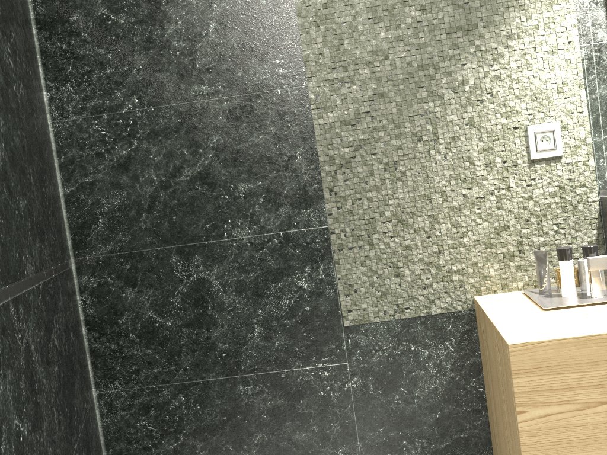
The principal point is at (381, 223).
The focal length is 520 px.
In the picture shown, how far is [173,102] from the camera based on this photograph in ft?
6.63

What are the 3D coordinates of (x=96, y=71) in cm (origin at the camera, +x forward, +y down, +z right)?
(202, -59, -111)

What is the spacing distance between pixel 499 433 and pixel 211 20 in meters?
1.86

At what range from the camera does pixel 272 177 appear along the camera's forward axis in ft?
6.64

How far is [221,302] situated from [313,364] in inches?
17.2

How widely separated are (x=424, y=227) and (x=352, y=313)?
443 mm

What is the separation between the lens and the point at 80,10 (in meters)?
2.01

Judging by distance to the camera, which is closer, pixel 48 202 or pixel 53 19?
pixel 48 202

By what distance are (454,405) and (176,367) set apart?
1122mm

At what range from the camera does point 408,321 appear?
6.69 ft

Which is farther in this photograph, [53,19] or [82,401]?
[53,19]

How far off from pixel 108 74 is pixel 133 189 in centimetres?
46

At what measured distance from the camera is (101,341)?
209cm

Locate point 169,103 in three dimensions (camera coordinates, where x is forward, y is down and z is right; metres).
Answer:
(2.02, -0.47, -0.83)

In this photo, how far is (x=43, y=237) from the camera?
62.6 inches

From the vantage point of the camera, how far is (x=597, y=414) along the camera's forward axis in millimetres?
1385

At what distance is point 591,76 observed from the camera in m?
1.96

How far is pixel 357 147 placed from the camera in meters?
2.00

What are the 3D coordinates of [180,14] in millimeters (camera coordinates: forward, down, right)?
(2001, -808, -774)

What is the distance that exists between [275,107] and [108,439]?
59.4 inches
